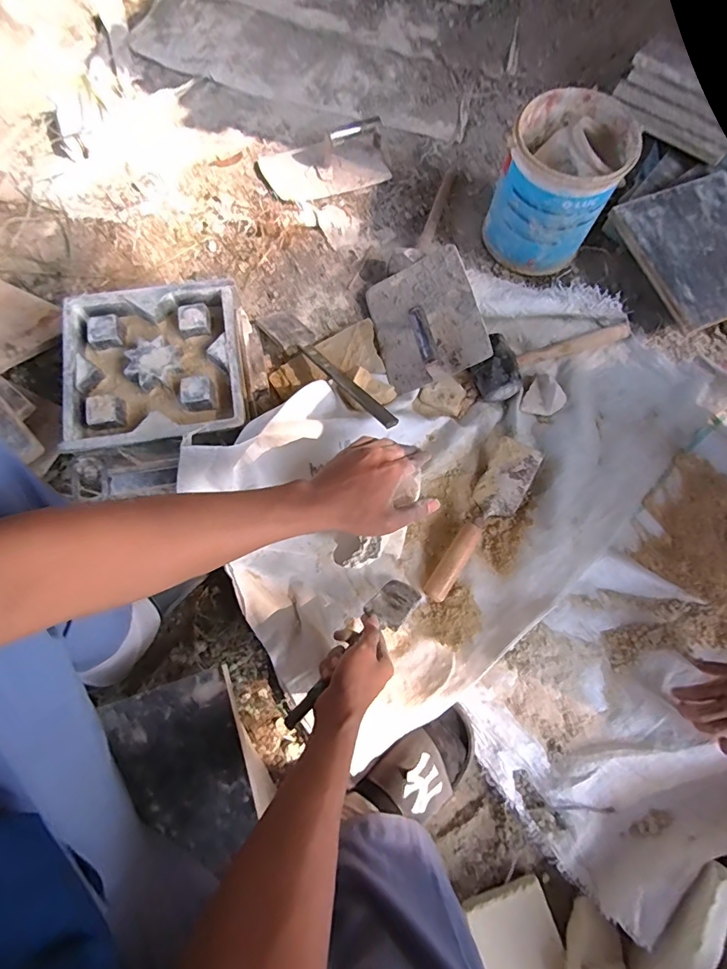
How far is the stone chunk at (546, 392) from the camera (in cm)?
73.0
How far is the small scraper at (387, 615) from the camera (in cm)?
56.8
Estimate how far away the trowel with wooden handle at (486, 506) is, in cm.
66.7
